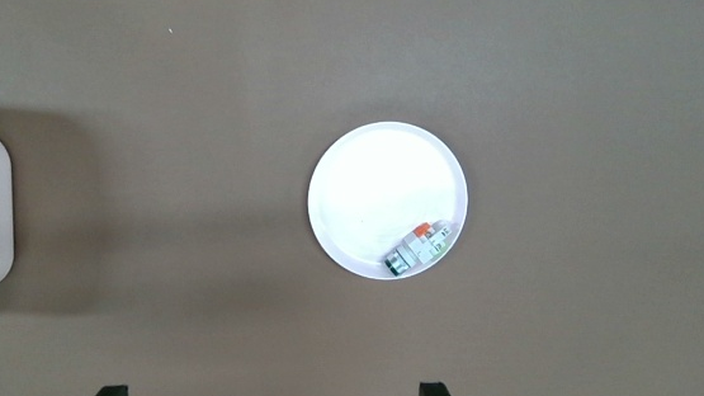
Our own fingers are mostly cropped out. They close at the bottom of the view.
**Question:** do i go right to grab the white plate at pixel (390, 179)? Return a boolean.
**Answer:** true

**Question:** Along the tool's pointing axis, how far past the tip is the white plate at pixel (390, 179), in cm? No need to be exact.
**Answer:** about 42 cm

